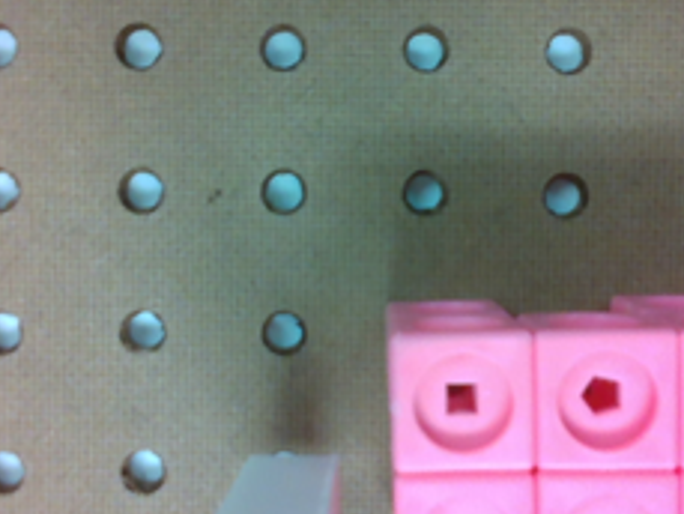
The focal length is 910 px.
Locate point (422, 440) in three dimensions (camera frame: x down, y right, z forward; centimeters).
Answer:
(2.4, 1.1, 12.1)

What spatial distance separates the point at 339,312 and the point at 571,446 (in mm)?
56

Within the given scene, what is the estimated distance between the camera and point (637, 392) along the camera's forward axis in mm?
122

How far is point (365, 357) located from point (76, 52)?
0.074 metres

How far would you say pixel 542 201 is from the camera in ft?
0.530

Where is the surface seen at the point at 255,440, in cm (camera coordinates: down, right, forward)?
(3.3, -1.6, 16.7)

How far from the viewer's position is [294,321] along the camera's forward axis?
0.545 feet

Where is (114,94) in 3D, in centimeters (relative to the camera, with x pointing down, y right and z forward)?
(-2.9, -4.0, 16.4)

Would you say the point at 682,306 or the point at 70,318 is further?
the point at 70,318

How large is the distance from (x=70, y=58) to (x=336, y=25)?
47mm

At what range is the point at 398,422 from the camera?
0.122 m

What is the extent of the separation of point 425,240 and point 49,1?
0.078m

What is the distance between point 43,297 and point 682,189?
115 millimetres

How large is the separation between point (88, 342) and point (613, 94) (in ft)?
0.339

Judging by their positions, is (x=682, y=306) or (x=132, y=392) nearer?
(x=682, y=306)

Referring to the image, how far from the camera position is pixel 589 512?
0.122 m

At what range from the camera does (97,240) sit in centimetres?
16.6

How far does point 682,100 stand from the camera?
159mm

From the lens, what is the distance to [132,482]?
0.555 ft

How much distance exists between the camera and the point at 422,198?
0.164 meters
